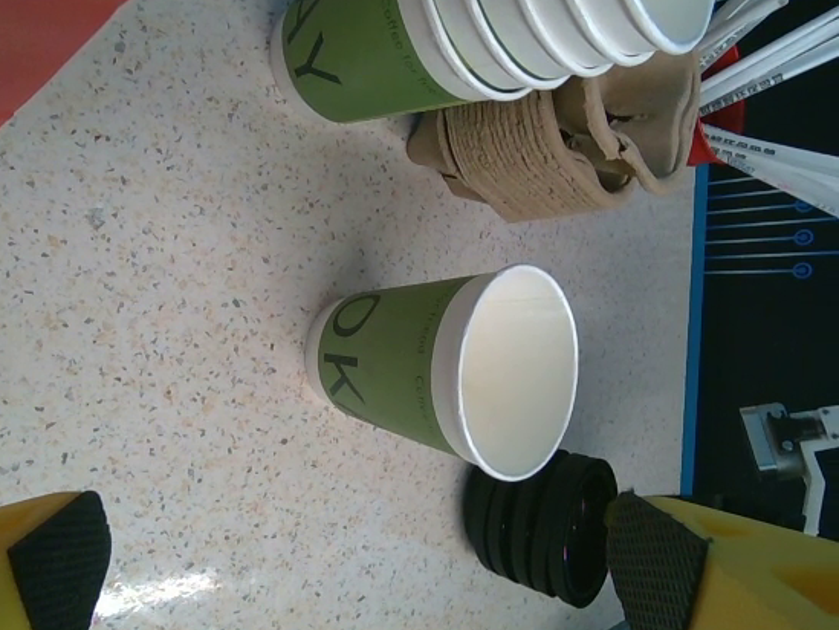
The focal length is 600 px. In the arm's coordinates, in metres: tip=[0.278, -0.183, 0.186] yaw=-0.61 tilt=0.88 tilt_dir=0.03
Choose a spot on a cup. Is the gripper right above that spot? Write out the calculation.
Cup: at (427, 376)
Spot straight below the gripper: (34, 402)
Error right in the picture ≈ 0.113 m
Error up in the picture ≈ 0.008 m
Picture right, in the arm's axes = (cos(yaw), sin(yaw)) = (cos(-0.61), sin(-0.61)) = (0.820, -0.573)
Picture up, in the arm's axes = (-sin(yaw), cos(yaw)) = (0.573, 0.820)
Move = error right × picture right + error up × picture up = 0.113 × (0.820, -0.573) + 0.008 × (0.573, 0.820) = (0.097, -0.058) m
New position = tip + move = (0.278, -0.183) + (0.097, -0.058) = (0.375, -0.241) m
Distance to move = √(0.097² + (-0.058)²) = 0.113 m
Lined up (within 0.02 m)? 0.113 ≥ 0.02, so no
